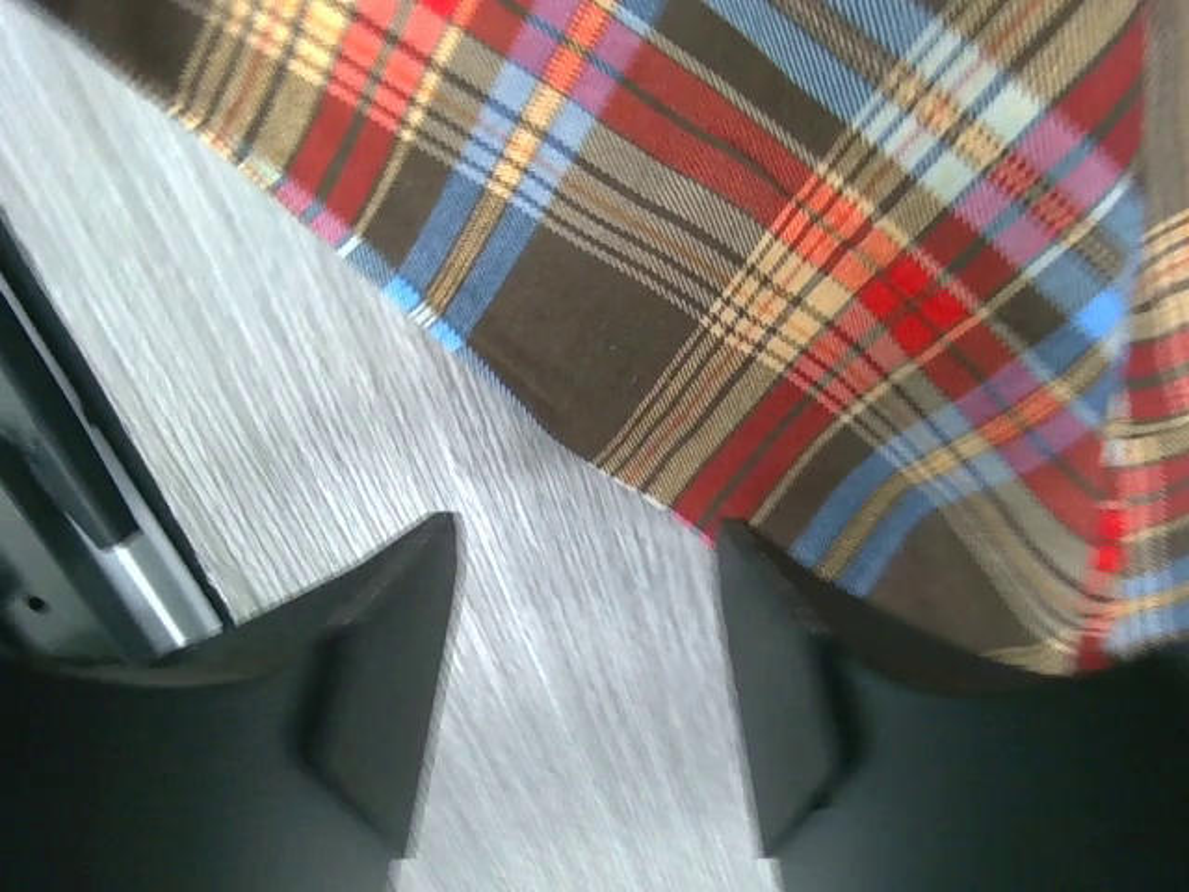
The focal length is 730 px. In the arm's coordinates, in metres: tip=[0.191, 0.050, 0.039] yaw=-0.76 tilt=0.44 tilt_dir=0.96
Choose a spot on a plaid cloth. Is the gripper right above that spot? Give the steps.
Plaid cloth: pixel (827, 268)
Spot straight below the gripper: (595, 463)
Offset right in the image ≈ 0.048 m
Offset up in the image ≈ 0.050 m
Image right, in the arm's axes = (cos(yaw), sin(yaw)) = (cos(-0.76), sin(-0.76)) = (0.725, -0.689)
Image up, in the arm's axes = (-sin(yaw), cos(yaw)) = (0.689, 0.725)
Move = offset right × image right + offset up × image up = 0.048 × (0.725, -0.689) + 0.050 × (0.689, 0.725) = (0.069, 0.003) m
New position = tip + move = (0.191, 0.050) + (0.069, 0.003) = (0.260, 0.053) m
Length of the move = √(0.069² + 0.003²) = 0.069 m
Lined up (within 0.02 m)? 0.069 ≥ 0.02, so no
